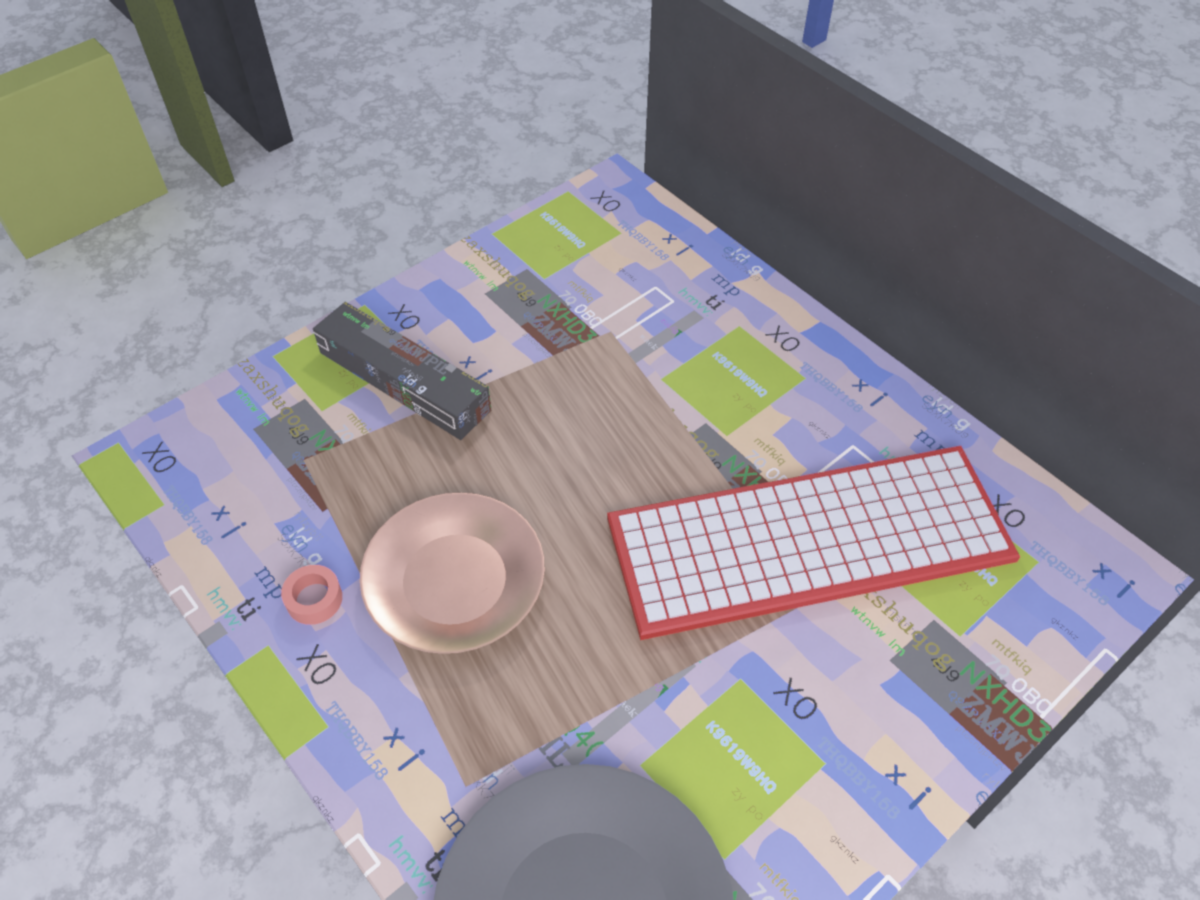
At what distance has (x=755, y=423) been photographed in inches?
42.42

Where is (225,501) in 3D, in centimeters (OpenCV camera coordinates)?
(-35.9, 4.9, 102.0)

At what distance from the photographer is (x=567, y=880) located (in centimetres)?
81.1

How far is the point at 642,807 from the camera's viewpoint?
832 millimetres

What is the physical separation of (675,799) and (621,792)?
4.3 centimetres

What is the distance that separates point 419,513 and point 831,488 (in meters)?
0.389

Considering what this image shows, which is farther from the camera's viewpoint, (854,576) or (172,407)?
(172,407)

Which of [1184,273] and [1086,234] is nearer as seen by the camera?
[1086,234]

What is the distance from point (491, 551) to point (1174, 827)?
132.7 cm

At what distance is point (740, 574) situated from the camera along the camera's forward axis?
3.130 feet

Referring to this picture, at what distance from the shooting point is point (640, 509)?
99.8 centimetres

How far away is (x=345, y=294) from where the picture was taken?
7.776 feet

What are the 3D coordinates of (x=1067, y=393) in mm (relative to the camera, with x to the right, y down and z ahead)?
(461, -56, 1049)

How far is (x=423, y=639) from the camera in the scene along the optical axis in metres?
0.917

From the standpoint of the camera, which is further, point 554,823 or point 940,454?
point 940,454

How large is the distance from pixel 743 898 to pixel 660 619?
0.770 ft

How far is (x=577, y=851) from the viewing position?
824 mm
